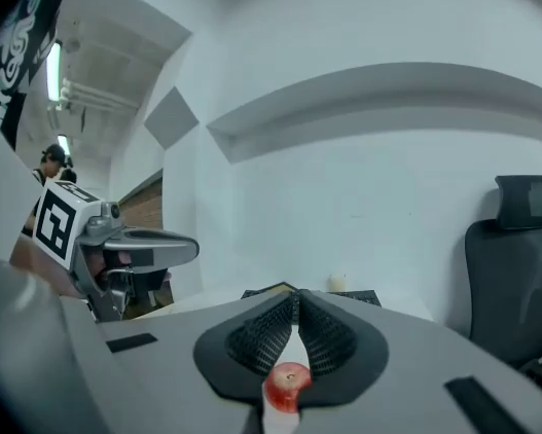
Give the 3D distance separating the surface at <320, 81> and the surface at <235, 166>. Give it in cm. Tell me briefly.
About 53.6 cm apart.

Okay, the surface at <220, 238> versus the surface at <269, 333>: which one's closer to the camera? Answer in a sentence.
The surface at <269, 333> is closer.

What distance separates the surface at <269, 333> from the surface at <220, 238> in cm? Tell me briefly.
~69.4 cm

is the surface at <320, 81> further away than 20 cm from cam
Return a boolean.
true

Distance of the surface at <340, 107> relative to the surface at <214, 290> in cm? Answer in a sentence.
It comes to 88.1 cm.

